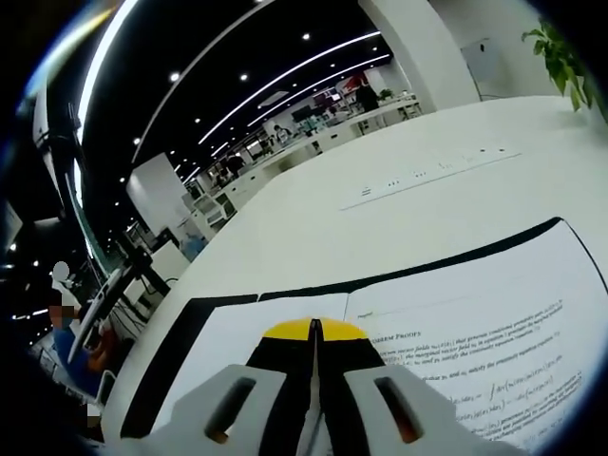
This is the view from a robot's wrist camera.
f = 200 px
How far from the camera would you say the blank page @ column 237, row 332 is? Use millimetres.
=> It's roughly 166 mm from the lens.
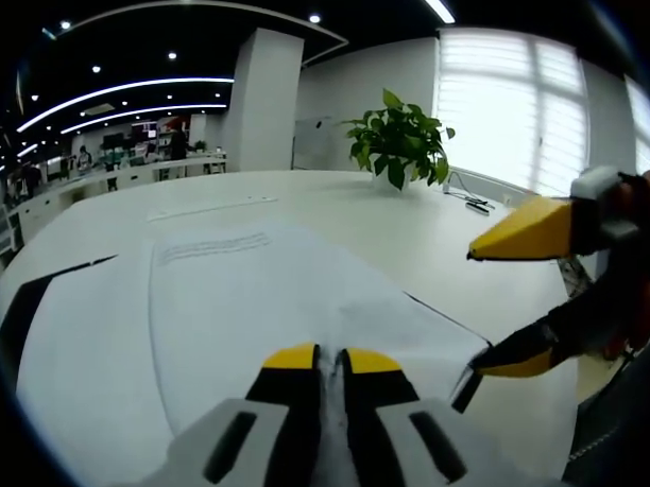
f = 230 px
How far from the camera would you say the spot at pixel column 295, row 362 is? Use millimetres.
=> It's roughly 84 mm from the lens.
